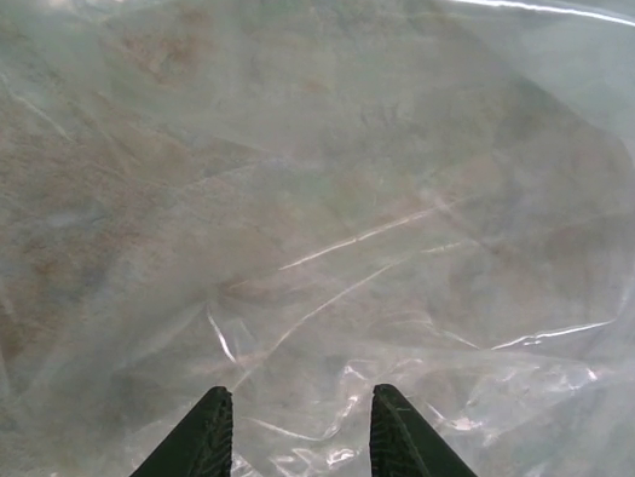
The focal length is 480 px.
distance camera the surface at column 570, row 302
It's roughly 18.1 cm from the lens.
How far does the camera sit from the surface at column 155, row 39?
Approximately 10.9 cm.
What is the Euclidean distance between the surface at column 258, row 327 and the surface at column 219, row 230?
Around 2.8 cm, point to point.
how far away is the surface at column 258, row 327 from the camera in this shot
It's roughly 12.4 cm from the lens.
The surface at column 358, row 10 is how far from the surface at column 201, row 380?
They're about 10.8 cm apart.
How far off is the surface at column 71, row 50 from whoever took this picture?
10.1 cm or so.
